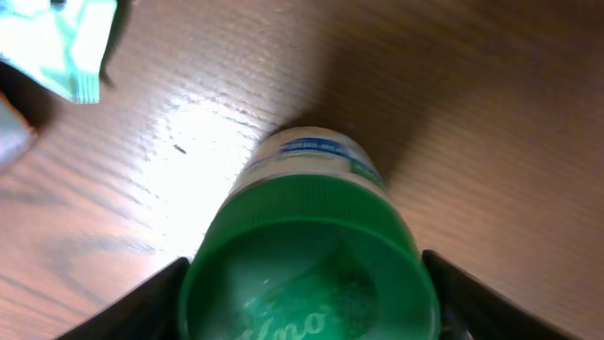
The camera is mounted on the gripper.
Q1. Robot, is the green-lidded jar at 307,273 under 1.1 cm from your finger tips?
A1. No

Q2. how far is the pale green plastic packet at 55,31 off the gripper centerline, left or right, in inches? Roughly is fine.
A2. 4 to the left

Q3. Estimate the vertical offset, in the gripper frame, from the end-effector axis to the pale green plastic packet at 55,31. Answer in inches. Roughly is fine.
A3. 3 up

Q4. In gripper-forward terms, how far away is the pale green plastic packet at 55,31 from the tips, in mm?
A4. 54

